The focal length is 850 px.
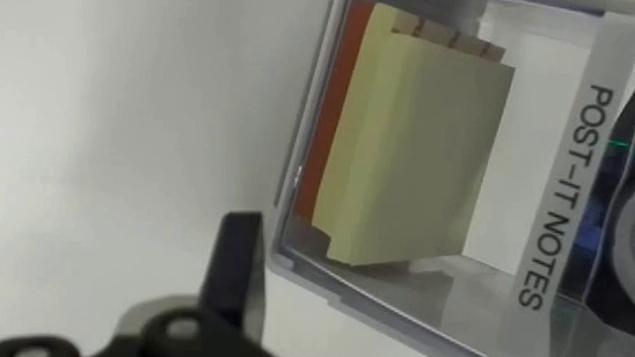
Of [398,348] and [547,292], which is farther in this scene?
[398,348]

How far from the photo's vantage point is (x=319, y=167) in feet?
0.935

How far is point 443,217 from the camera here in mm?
316

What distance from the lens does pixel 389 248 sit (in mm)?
294

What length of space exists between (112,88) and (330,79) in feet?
0.268

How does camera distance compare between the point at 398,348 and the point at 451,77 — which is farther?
the point at 398,348

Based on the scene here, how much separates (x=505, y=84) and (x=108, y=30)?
16.4 centimetres

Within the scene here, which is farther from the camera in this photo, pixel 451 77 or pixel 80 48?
pixel 451 77

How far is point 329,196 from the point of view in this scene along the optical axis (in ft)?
0.921

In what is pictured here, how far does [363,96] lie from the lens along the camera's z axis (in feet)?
0.894

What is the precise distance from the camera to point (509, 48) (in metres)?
0.393

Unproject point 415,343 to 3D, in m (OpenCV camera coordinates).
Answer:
(0.029, 0.049, 0.257)

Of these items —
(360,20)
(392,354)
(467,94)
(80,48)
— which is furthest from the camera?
(392,354)

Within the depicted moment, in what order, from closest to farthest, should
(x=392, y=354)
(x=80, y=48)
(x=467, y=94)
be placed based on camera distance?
(x=80, y=48) < (x=467, y=94) < (x=392, y=354)

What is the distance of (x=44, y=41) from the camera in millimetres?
207

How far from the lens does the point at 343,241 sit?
10.90 inches

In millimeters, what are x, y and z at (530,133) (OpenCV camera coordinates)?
(113, -24, 448)

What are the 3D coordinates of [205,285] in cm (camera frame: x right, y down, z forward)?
(-1.7, 1.6, 13.0)

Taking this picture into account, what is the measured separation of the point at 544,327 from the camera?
0.231 metres

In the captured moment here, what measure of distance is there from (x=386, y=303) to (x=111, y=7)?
12.0 centimetres

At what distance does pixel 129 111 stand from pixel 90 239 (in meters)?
0.037

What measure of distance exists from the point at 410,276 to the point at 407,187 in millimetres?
36

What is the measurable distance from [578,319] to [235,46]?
0.126m
